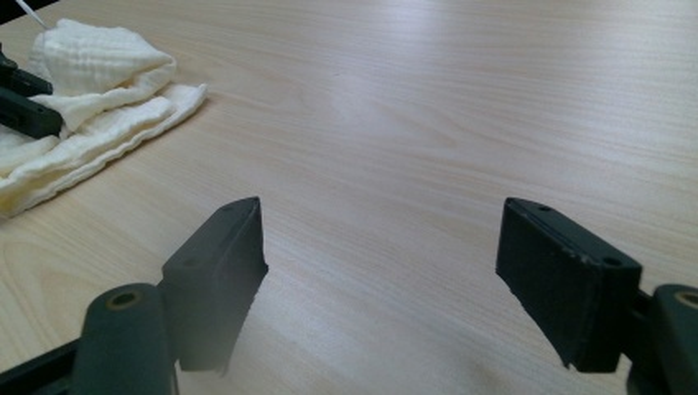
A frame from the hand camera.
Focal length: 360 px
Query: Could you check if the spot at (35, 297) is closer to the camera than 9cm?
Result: No.
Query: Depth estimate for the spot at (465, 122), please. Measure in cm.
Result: Around 20.8cm.
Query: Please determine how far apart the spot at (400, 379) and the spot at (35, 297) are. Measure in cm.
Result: Around 17.1cm.
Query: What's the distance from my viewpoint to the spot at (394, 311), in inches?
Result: Around 5.5in.
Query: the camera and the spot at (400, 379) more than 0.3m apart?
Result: No.
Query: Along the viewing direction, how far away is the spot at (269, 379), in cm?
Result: Around 12.8cm.
